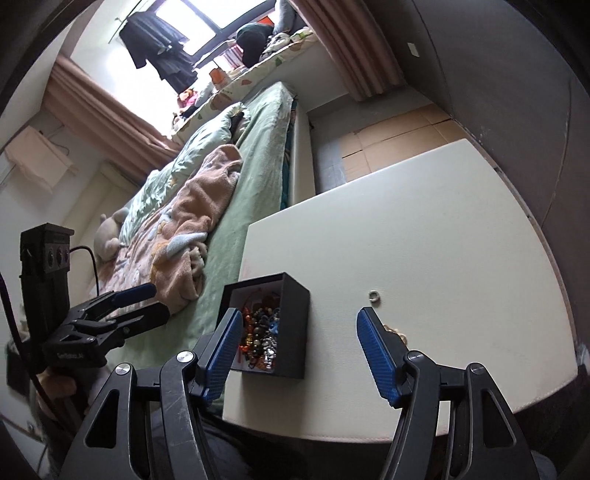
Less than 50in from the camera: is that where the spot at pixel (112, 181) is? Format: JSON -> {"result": false}
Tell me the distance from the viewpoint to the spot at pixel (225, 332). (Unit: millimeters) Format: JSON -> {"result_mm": 96}
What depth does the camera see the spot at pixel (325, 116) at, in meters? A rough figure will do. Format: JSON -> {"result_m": 1.55}
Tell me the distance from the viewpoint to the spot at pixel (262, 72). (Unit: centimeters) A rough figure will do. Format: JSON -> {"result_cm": 126}
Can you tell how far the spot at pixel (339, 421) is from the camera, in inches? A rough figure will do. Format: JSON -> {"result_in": 7}
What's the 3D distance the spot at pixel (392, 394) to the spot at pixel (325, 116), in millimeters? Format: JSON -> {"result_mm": 1882}
